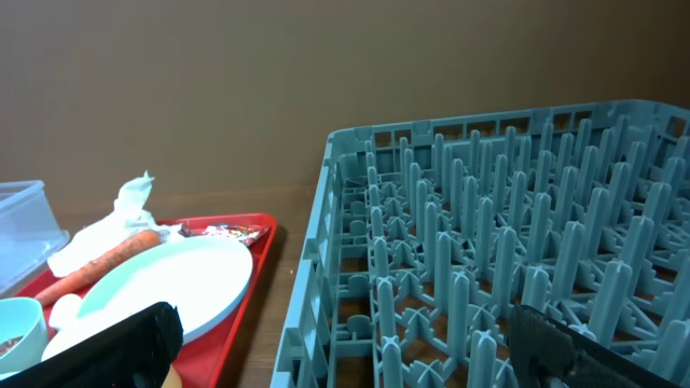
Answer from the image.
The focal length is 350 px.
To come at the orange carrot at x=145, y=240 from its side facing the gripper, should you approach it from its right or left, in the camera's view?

Right

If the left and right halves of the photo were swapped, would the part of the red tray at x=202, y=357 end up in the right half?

Yes

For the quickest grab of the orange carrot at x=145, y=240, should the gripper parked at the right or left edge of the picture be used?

Left

